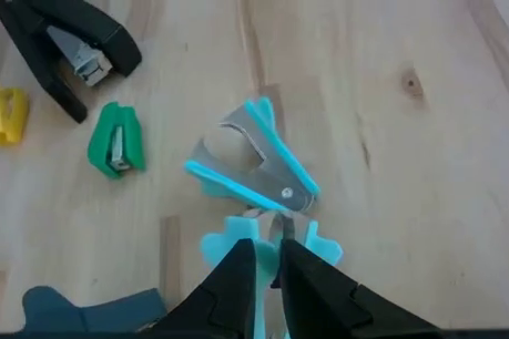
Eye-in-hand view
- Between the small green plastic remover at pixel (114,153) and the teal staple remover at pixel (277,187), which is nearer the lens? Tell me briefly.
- The nearer one is the teal staple remover.
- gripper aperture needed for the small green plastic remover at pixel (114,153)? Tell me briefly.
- 1.0 inches
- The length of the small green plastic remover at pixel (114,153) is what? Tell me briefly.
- Approximately 1.6 inches.
